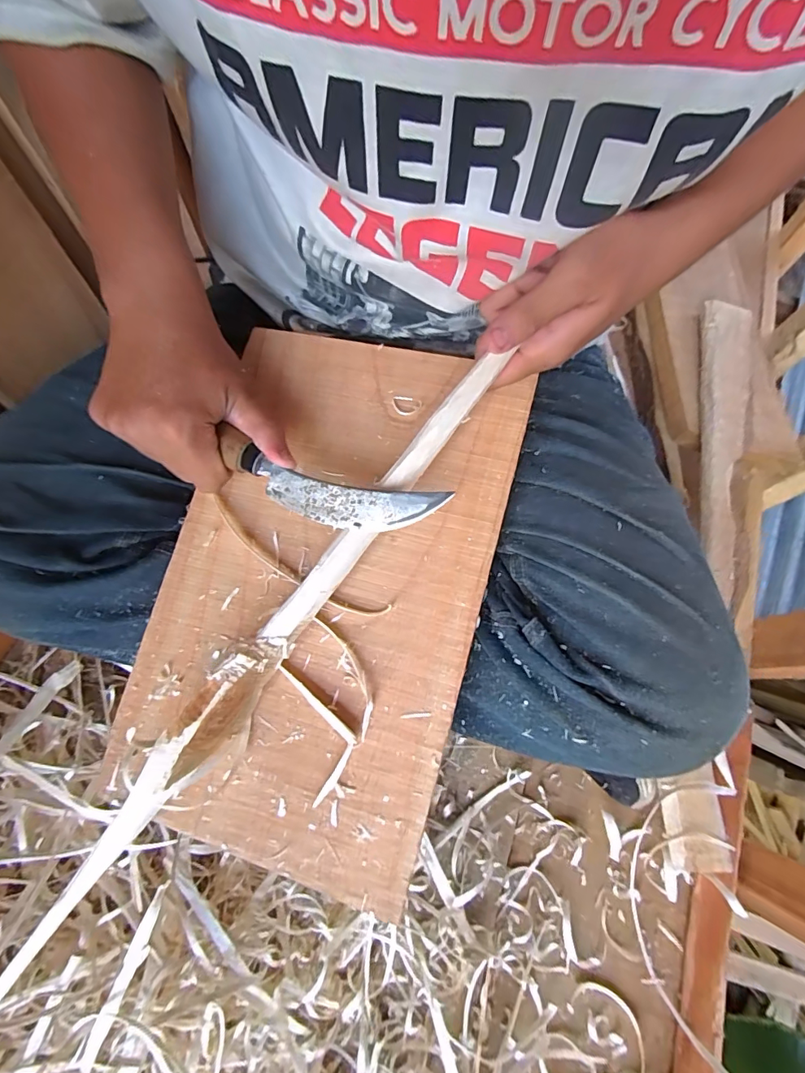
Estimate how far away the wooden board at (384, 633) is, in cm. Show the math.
Edges: (395, 349), (255, 866)
Real size ≈ 33.6 cm
Size in the image = √((395 − 255)² + (866 − 349)²) = 536 px
Focal length ≈ 460 px
Distance from the camera = focal length × real size / size in the image = 460 × 33.6 / 536 = 28.8 cm
